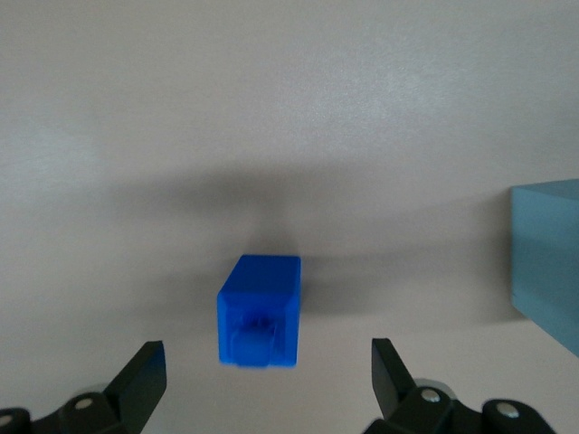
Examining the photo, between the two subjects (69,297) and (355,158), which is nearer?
(355,158)

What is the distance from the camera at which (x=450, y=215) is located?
24.5cm

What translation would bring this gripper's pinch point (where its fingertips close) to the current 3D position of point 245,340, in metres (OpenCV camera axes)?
(-0.016, 0.012, 0.030)

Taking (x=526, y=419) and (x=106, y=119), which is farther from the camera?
(x=106, y=119)

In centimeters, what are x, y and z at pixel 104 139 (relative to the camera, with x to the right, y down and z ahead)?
(-13.3, -5.5, 24.4)

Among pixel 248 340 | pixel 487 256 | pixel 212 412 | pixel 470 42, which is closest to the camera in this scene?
pixel 248 340

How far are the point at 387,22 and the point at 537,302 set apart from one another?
20.2cm

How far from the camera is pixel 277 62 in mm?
229

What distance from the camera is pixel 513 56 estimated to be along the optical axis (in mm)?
223

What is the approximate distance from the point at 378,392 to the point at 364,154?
15.7 cm

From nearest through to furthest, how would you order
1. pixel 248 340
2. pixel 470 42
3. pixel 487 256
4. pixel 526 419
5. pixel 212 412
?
pixel 526 419 < pixel 248 340 < pixel 470 42 < pixel 487 256 < pixel 212 412

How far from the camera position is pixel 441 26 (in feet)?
0.726

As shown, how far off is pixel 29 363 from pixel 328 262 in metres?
0.259

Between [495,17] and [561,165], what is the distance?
4.26 inches

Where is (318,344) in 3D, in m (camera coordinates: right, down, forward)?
(0.020, 0.098, 0.269)

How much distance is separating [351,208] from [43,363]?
278 mm

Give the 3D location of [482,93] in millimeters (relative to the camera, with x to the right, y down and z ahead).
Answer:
(125, -82, 229)

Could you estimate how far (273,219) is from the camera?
25.1cm

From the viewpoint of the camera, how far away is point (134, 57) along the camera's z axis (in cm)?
23.2

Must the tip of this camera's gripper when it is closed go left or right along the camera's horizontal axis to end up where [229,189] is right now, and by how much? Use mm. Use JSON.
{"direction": "left", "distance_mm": 36}

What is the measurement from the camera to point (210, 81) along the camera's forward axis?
0.233 meters

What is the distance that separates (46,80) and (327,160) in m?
0.201

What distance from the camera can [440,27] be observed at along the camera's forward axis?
0.727ft

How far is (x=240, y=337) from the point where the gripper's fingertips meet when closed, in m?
0.039

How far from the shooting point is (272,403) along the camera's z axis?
0.281 meters

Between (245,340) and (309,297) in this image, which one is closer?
(245,340)

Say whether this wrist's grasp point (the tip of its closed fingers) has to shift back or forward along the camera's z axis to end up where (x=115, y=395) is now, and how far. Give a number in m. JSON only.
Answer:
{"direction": "back", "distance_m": 0.050}
